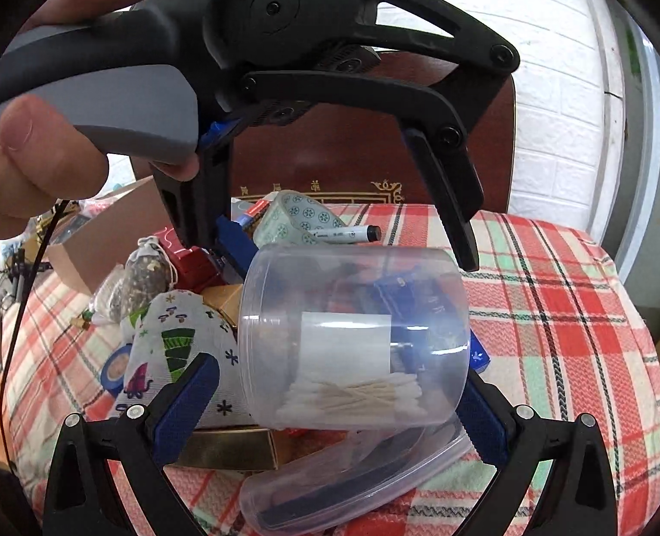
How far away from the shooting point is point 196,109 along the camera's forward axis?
2.58 inches

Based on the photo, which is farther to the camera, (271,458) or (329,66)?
(271,458)

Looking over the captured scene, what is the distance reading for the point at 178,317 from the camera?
6.18 inches

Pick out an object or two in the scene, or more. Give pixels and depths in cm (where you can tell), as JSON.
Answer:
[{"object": "printed cloth pouch", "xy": [181, 341], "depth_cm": 13.9}, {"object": "cardboard box", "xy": [104, 238], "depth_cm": 32.9}, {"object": "gold box", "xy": [229, 449], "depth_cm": 11.2}, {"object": "clear lid", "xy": [354, 479]}]

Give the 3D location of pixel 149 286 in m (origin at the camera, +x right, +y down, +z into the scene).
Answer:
(-0.179, 0.016, 0.220)

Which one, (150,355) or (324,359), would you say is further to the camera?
(150,355)

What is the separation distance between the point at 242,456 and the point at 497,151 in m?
0.43

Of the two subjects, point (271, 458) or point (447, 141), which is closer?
point (447, 141)

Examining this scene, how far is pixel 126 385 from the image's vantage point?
0.11 metres

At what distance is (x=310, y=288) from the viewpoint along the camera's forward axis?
3.64 inches

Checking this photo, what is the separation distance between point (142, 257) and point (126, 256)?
0.729ft

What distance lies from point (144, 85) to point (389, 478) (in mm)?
184

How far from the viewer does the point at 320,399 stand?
0.08 meters

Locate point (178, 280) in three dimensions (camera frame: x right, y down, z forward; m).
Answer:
(-0.161, 0.012, 0.252)

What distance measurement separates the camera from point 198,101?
6.6 cm

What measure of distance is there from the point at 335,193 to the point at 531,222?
1.018 feet

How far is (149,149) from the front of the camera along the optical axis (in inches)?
2.59

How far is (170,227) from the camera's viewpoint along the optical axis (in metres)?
0.29
